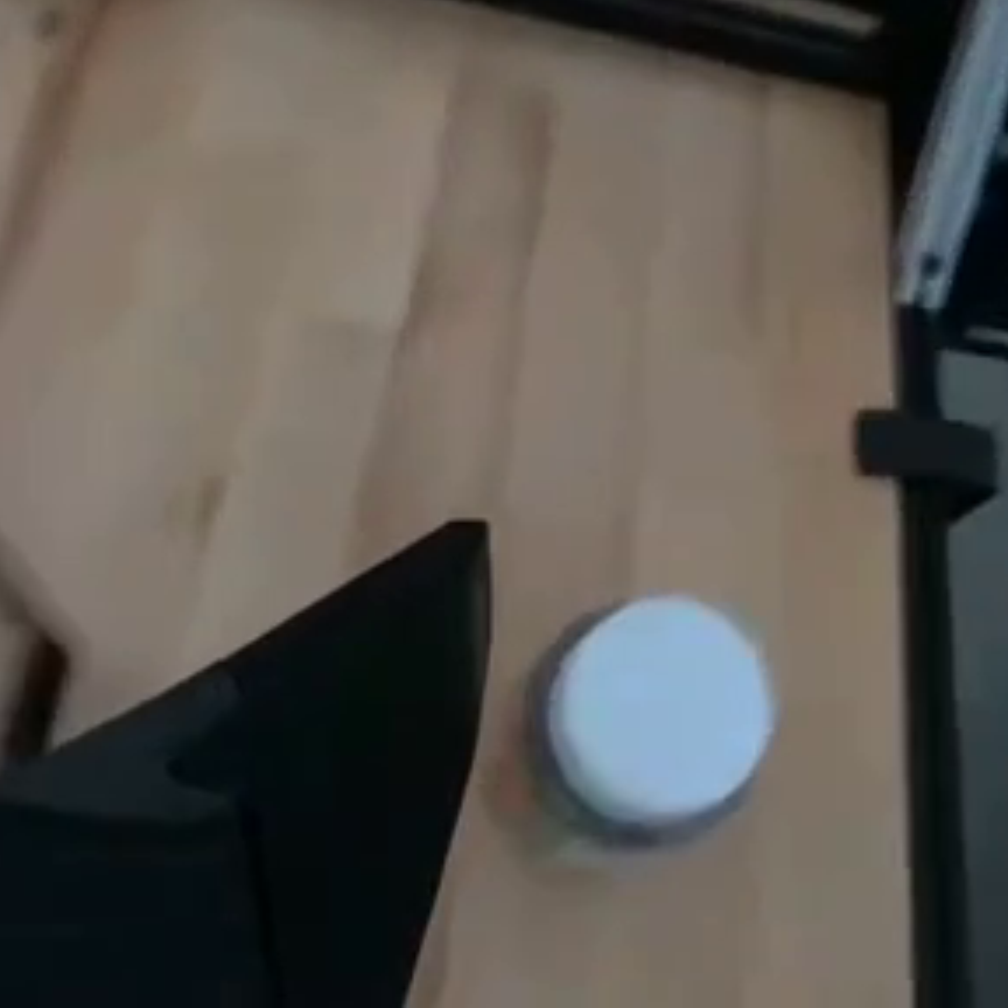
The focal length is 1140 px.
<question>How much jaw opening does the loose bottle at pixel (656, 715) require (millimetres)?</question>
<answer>63 mm.</answer>
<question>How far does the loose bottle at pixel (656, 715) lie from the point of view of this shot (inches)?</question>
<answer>10 in.</answer>
